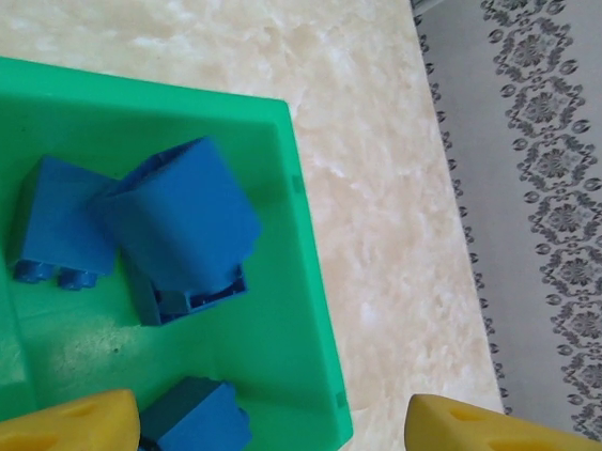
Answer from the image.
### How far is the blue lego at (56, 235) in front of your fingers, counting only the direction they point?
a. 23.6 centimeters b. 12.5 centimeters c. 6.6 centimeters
c. 6.6 centimeters

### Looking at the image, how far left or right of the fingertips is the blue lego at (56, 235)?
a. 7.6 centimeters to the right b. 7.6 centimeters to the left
b. 7.6 centimeters to the left

